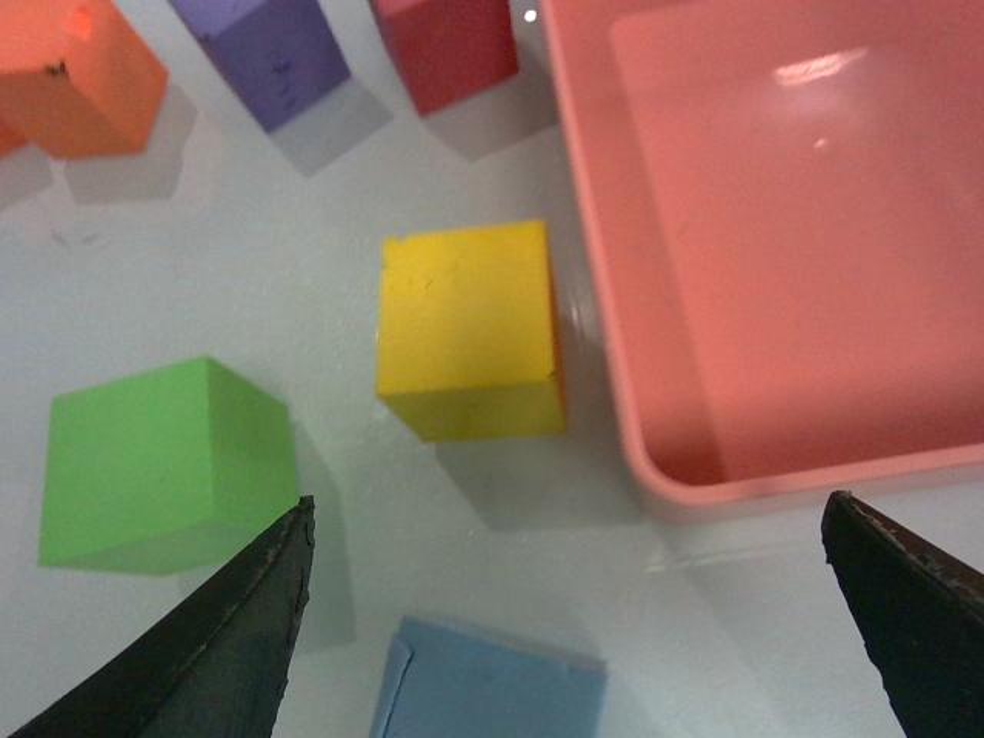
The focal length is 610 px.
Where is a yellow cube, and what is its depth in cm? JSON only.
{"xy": [466, 326], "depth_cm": 20.7}
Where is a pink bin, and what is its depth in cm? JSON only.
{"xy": [621, 385], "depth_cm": 14.6}
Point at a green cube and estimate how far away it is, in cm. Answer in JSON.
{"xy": [162, 460], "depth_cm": 20.5}
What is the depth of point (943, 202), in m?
0.26
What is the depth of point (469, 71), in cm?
31.6
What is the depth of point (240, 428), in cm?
22.6
